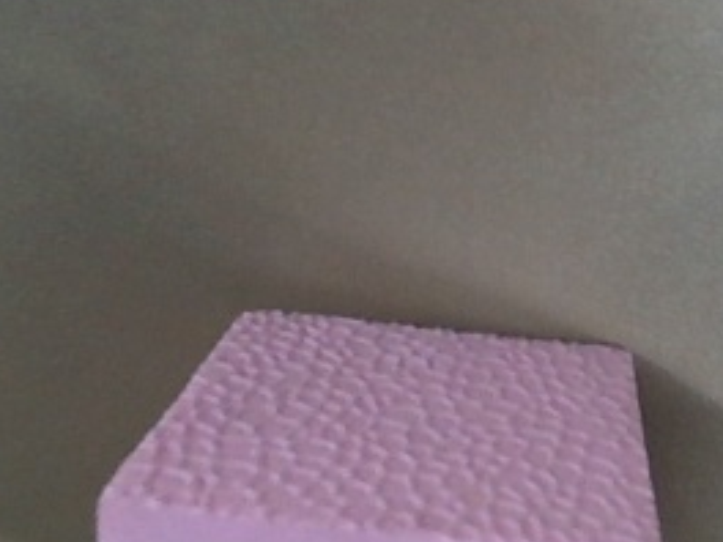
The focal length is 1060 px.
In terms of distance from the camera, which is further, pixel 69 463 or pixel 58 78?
pixel 69 463

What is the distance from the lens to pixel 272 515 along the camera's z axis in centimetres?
10.8

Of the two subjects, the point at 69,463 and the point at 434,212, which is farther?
the point at 69,463

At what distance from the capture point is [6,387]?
17.9 centimetres

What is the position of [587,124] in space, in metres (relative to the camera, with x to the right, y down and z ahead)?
(0.032, -0.021, 0.149)

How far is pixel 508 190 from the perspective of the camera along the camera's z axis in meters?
0.154

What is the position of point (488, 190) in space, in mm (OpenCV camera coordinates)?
(19, -12, 154)

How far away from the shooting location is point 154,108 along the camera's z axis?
16.0 centimetres

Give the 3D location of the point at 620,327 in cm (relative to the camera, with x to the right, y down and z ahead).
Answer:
(3.9, 0.8, 15.7)

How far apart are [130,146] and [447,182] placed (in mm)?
48

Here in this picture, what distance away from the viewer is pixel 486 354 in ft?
0.506

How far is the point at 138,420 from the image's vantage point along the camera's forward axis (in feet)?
0.580

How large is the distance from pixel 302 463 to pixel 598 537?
0.033 meters

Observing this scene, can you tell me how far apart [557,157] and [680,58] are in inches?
0.87

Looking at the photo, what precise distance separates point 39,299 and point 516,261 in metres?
0.076

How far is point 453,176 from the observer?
155 millimetres

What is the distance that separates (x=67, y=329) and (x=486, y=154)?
7.3 cm

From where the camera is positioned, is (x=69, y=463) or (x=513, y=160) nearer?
(x=513, y=160)

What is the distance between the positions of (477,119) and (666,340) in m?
0.044

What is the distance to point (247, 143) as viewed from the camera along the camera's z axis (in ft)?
0.521

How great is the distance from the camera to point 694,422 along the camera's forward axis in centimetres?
16.0
